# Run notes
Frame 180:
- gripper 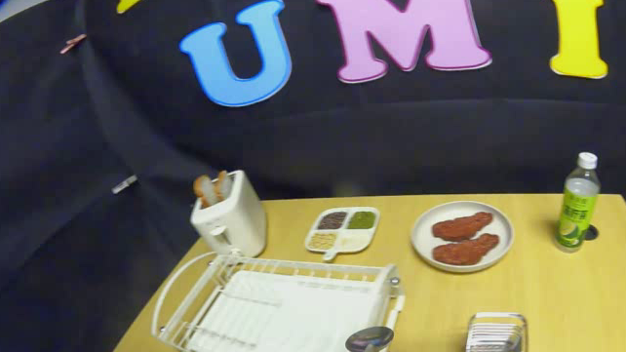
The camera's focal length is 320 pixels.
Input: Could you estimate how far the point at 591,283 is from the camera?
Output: 34.8 centimetres
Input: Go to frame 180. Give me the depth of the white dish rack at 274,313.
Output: 52.7 centimetres
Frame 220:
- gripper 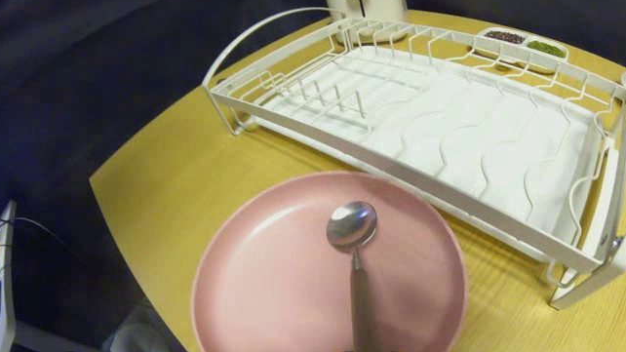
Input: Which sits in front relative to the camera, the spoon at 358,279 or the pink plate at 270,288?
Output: the spoon
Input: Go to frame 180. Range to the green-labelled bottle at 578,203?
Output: 38.9 centimetres
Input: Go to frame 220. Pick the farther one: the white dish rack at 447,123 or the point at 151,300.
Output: the white dish rack at 447,123
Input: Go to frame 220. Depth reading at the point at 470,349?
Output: 15.1 centimetres
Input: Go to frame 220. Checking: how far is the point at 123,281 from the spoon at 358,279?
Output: 115.7 centimetres
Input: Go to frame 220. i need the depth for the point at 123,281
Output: 99.0 centimetres
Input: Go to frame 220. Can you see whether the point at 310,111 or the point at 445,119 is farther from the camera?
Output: the point at 310,111
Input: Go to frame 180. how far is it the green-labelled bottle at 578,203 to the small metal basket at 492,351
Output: 31.3 centimetres
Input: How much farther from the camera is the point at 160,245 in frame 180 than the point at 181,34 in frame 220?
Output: 31.8 centimetres
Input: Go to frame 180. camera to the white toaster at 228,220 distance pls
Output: 67.0 centimetres
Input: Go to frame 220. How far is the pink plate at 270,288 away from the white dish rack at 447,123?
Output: 24.5 centimetres
